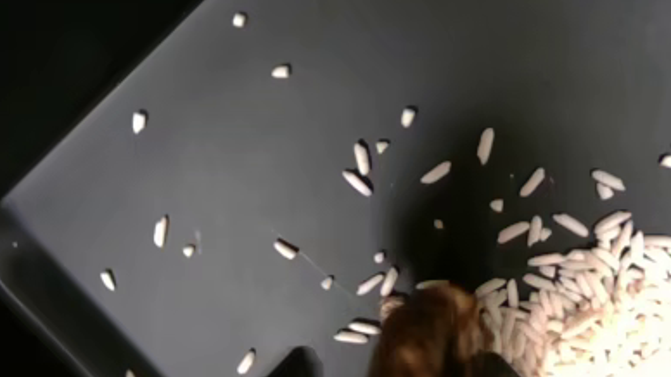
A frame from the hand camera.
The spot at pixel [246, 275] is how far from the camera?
Somewhere near 4.9in.
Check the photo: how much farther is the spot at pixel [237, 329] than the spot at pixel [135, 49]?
That's about 0.8in.
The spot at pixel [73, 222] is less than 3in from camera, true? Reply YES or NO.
NO
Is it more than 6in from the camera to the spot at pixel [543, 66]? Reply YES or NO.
NO
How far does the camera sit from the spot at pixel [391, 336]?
Its depth is about 3.9in.
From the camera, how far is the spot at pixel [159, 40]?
I'd estimate 4.3in.
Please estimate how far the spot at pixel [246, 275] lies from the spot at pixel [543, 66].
2.9in
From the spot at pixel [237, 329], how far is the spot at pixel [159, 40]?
I'd say 2.5in.
